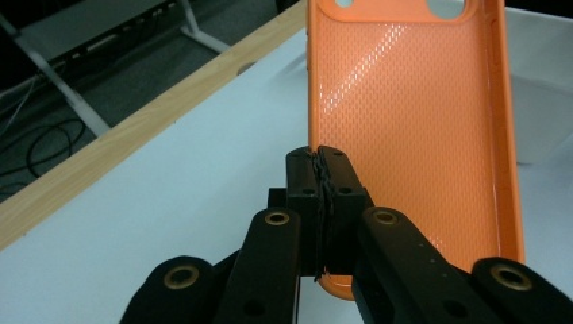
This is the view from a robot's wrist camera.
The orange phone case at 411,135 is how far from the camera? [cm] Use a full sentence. The z-distance from the camera to the orange phone case at 411,135 is 14.4 cm.
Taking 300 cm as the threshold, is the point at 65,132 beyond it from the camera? nope
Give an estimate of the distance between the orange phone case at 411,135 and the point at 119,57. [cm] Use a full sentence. distance from the orange phone case at 411,135 to the point at 119,57 is roughly 200.8 cm
